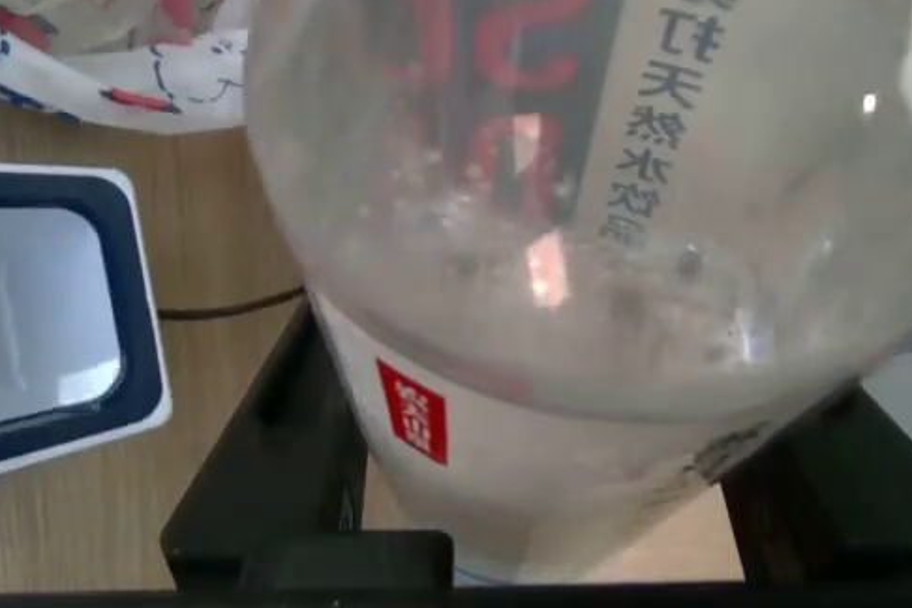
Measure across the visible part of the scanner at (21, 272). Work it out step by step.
True span ≈ 8.8 cm
Edges: (21, 166), (21, 466)
Span in the image = 466 - 166 = 300 px
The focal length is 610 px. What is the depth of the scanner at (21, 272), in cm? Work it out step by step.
Distance from the camera = focal length · true span / span in the image = 610 · 8.8 / 300 = 17.9 cm
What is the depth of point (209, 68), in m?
0.26
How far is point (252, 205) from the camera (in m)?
0.34
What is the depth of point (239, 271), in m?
0.32
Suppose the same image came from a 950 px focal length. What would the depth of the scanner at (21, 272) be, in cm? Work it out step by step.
Distance from the camera = focal length · true span / span in the image = 950 · 8.8 / 300 = 27.9 cm
